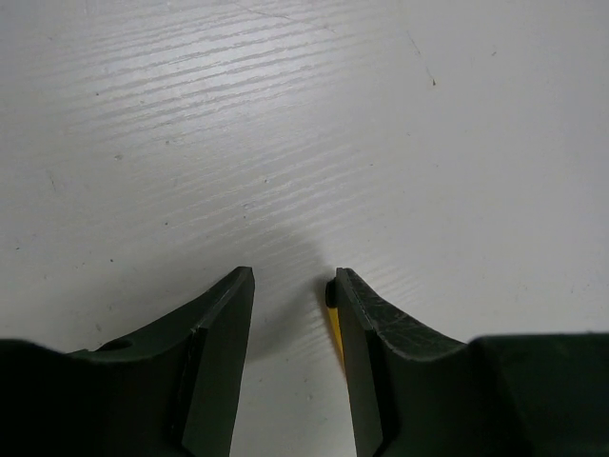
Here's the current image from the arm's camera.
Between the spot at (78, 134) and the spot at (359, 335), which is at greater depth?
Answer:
spot at (78, 134)
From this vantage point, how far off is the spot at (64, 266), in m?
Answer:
0.131
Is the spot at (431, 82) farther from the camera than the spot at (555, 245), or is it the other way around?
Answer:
spot at (555, 245)
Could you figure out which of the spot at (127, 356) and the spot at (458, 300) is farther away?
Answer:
spot at (458, 300)
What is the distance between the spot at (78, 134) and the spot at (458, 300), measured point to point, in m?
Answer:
0.175
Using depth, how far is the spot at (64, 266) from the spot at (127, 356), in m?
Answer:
0.089
